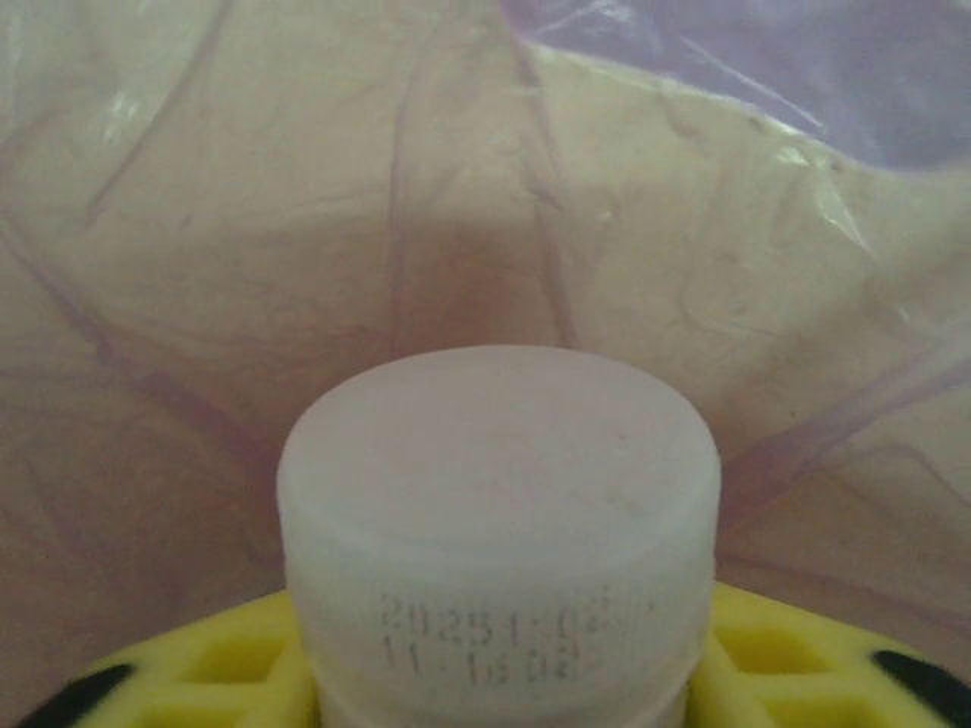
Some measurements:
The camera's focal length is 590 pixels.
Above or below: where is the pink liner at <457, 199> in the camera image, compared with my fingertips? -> above
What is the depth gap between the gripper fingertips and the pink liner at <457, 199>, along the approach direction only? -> 0.073m
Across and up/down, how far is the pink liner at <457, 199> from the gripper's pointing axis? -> left: 0.009m, then up: 0.049m
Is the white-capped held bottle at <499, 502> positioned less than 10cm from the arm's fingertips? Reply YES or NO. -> YES
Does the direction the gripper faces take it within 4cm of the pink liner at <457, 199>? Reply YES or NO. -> NO
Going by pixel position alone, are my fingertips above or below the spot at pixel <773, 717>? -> above
